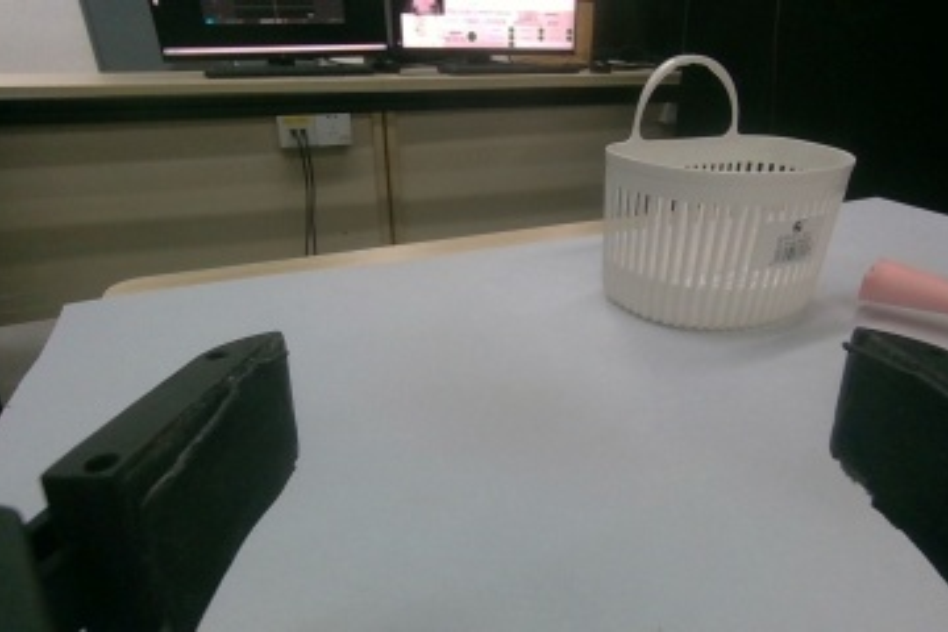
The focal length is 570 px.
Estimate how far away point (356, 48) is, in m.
1.663
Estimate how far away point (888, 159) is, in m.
1.101
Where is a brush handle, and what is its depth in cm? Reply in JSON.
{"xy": [901, 285], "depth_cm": 36.1}
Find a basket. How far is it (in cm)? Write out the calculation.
Location: (720, 211)
Opposite edges: (606, 166), (830, 236)
Apparent size = √((830 − 606)² + (236 − 166)²) = 235 px
Actual size ≈ 14.2 cm
Distance = focal length × actual size / apparent size = 570 × 14.2 / 235 = 34.4 cm
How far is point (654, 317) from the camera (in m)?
0.363
